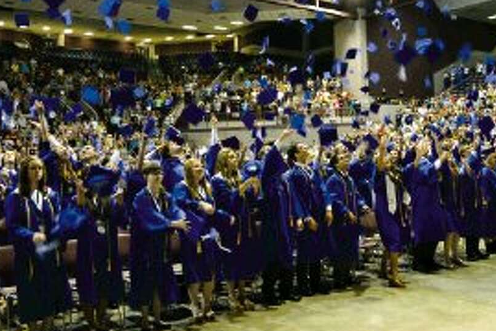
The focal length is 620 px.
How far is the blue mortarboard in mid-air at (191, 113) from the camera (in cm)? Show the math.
Edges: (184, 108), (202, 120)
Actual span ≈ 24.4 cm
Span in pixels = √((202 - 184)² + (120 - 108)²) = 22 px
Depth = focal length · actual span / span in pixels = 620 · 24.4 / 22 = 687.6 cm
